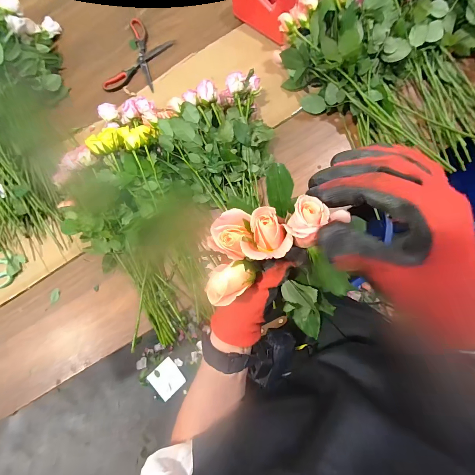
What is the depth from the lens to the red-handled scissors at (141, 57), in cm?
75.3
